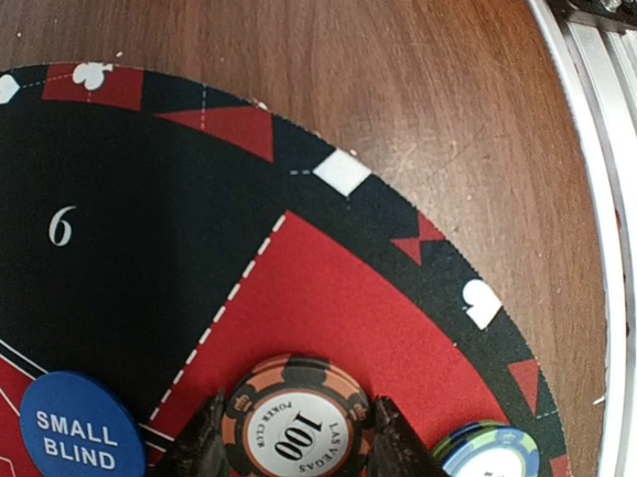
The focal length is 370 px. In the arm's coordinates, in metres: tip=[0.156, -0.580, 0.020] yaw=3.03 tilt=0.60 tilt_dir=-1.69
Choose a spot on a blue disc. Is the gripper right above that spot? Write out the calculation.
Blue disc: at (79, 433)
Going straight down, the gripper lands at: (298, 415)
Offset right in the image ≈ -0.069 m
Offset up in the image ≈ -0.014 m
Image right, in the arm's axes = (cos(yaw), sin(yaw)) = (cos(3.03), sin(3.03)) = (-0.994, 0.111)
Image up, in the arm's axes = (-sin(yaw), cos(yaw)) = (-0.111, -0.994)
Move = offset right * image right + offset up * image up = -0.069 * (-0.994, 0.111) + (-0.014) * (-0.111, -0.994) = (0.070, 0.006) m
New position = tip + move = (0.156, -0.580) + (0.070, 0.006) = (0.226, -0.574) m
Distance to move = sqrt(0.070^2 + 0.006^2) = 0.070 m
Lined up (within 0.02 m)? 0.070 >= 0.02, so no
